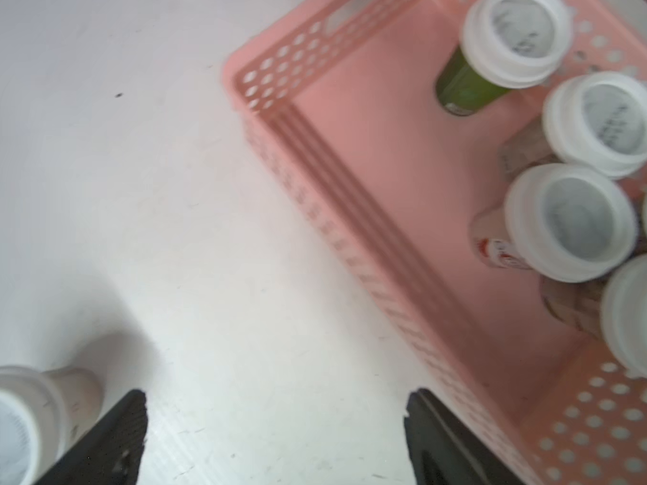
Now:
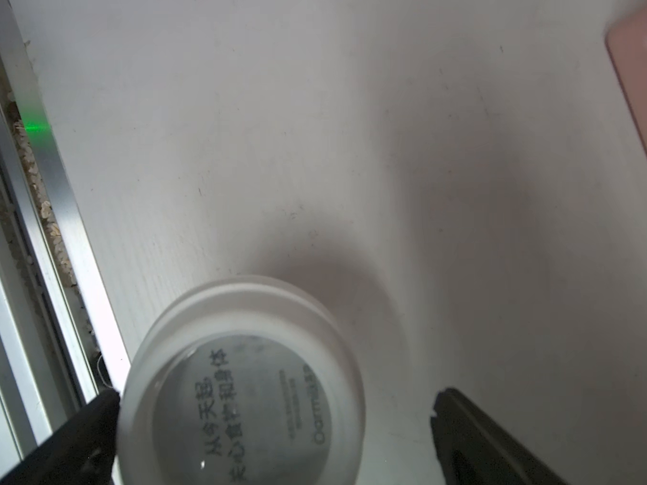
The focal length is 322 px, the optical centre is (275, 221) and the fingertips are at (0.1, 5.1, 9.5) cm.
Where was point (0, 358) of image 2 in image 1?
out of view
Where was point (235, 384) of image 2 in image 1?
out of view
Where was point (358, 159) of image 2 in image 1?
[114, 263]
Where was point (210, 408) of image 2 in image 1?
out of view
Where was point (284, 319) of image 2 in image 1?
[1, 388]
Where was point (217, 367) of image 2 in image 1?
out of view
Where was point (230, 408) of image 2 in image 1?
out of view
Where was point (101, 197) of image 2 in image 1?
out of view
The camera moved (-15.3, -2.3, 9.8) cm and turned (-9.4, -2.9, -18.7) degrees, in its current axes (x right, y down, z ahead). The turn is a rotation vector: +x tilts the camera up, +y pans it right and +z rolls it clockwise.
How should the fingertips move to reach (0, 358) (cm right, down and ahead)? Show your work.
In image 1: out of view, so can't triangulate
Depth by eye ≈ 15.6 cm
Right of the camera ≈ -13.4 cm
Down from the camera ≈ 6.2 cm
From the fingertips = (right, down, depth) − fingertips = (-13.4, 6.2, 15.6) − (0.1, 5.1, 9.5) = (-13.5, 1.1, 6.1) cm
Between the fingers? no
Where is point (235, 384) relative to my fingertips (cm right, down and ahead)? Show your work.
In image 1: out of view, so can't triangulate
Depth by eye ≈ 8.8 cm
Right of the camera ≈ -1.1 cm
Down from the camera ≈ 4.2 cm
From the fingertips = (right, down, depth) − fingertips = (-1.1, 4.2, 8.8) − (0.1, 5.1, 9.5) = (-1.2, -0.9, -0.7) cm
Between the fingers? maybe
